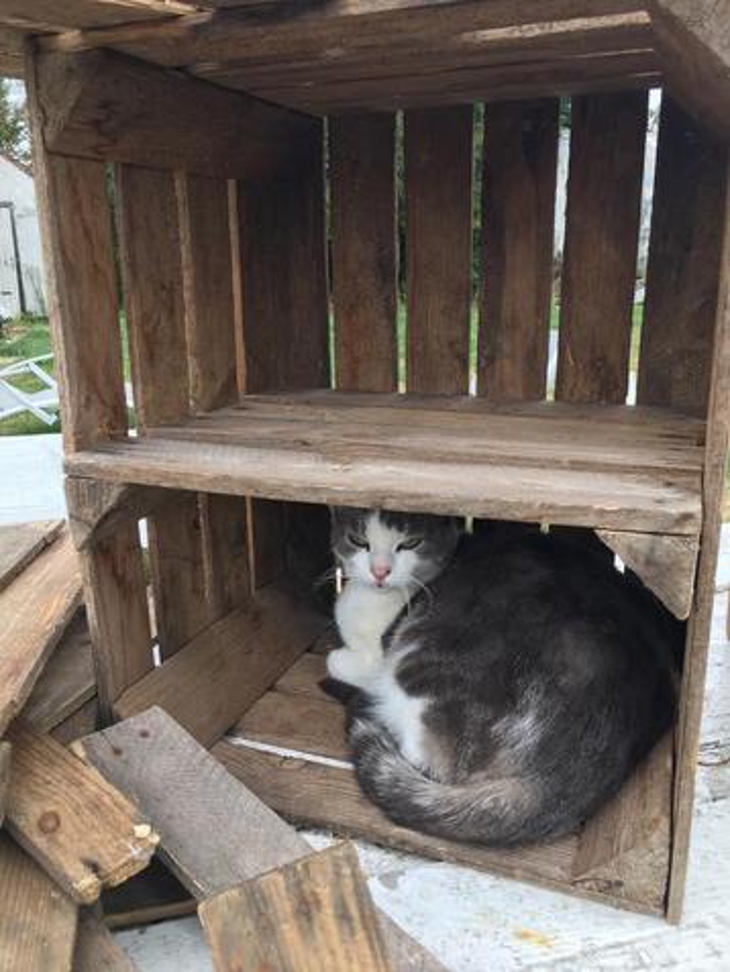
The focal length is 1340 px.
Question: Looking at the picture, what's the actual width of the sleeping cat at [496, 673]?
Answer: Something like 13.0 inches.

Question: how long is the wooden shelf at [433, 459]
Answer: I'd put the wooden shelf at [433, 459] at 20.8 inches.

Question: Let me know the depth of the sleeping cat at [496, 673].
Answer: It's 46.2 inches away.

